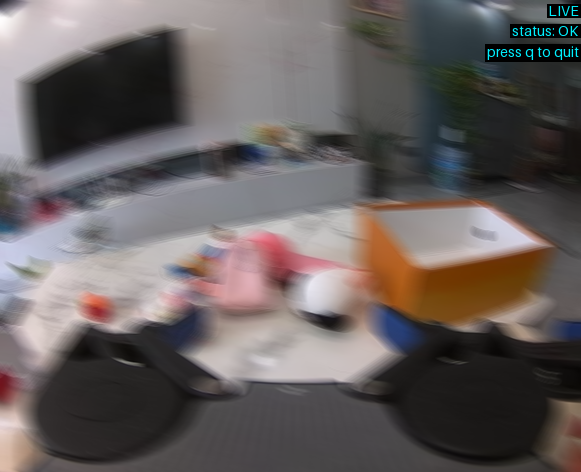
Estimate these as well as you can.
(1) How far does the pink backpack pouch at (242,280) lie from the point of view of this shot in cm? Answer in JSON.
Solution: {"answer_cm": 41.7}
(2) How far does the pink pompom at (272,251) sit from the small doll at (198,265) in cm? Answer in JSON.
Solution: {"answer_cm": 13.5}
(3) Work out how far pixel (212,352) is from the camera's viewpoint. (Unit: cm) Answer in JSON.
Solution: {"answer_cm": 35.1}
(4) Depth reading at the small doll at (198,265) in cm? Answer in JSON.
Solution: {"answer_cm": 45.8}
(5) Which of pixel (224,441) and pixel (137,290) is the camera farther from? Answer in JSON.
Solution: {"answer": "pixel (137,290)"}
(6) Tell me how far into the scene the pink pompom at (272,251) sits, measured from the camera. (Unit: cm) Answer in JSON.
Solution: {"answer_cm": 45.9}
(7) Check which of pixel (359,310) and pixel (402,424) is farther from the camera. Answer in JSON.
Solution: {"answer": "pixel (359,310)"}
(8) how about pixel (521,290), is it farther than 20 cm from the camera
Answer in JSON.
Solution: {"answer": true}
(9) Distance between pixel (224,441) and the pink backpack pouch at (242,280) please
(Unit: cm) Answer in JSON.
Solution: {"answer_cm": 37.9}
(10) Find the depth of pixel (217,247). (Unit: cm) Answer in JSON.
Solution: {"answer_cm": 50.7}
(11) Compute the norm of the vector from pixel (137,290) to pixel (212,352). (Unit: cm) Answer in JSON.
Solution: {"answer_cm": 25.1}
